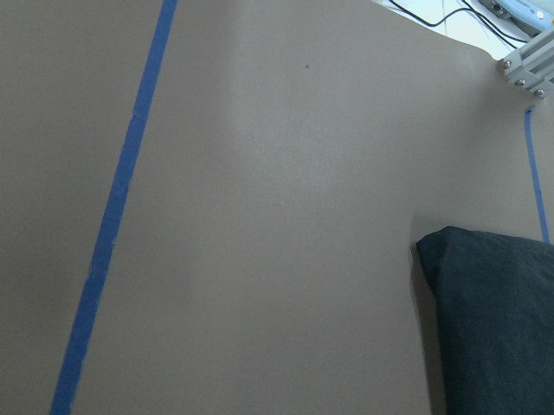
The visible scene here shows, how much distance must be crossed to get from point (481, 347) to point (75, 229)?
11.47 inches

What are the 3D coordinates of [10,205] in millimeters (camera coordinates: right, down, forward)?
(-147, -3, 221)

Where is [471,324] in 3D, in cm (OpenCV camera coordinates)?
(14.5, 8.6, 30.1)

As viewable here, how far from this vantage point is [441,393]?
0.964 ft

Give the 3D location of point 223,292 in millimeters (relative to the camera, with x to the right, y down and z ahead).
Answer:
(-34, 52, 253)

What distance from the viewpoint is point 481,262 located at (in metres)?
0.34

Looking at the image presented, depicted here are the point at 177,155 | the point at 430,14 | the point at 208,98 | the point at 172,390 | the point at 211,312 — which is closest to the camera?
the point at 172,390

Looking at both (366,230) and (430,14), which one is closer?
(366,230)

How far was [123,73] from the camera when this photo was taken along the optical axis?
0.899ft

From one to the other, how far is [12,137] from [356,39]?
0.30 m

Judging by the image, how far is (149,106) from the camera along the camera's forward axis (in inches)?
10.79

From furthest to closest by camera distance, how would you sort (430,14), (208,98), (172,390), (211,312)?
(430,14) > (208,98) > (211,312) > (172,390)

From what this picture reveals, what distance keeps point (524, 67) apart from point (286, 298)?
383mm

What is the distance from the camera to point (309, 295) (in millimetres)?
276

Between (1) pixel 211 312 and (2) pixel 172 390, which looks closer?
(2) pixel 172 390

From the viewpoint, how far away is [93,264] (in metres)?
0.23

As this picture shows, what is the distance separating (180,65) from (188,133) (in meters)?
0.06

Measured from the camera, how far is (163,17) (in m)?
0.30

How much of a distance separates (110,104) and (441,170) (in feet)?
0.93

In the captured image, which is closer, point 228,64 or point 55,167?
point 55,167

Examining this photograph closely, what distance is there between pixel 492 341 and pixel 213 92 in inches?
11.08

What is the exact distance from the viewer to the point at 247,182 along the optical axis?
11.23 inches

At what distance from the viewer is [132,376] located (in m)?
0.22
